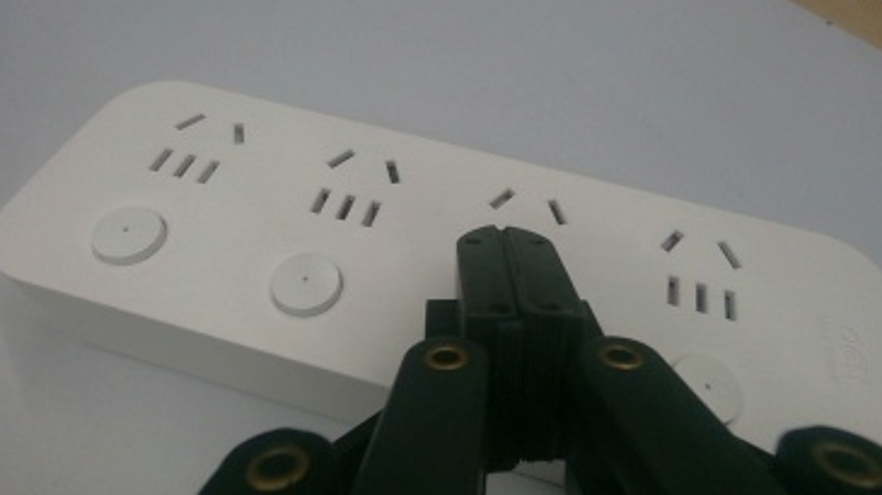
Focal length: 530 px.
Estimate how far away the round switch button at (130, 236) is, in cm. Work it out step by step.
Actual span: about 1.6 cm
Edges: (93, 236), (165, 236)
Span in the image = 165 - 93 = 72 px
Depth = focal length * actual span / span in the image = 530 * 1.6 / 72 = 11.8 cm
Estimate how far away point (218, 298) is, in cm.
10.9
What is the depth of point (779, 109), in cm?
20.4
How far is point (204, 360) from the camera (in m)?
0.118
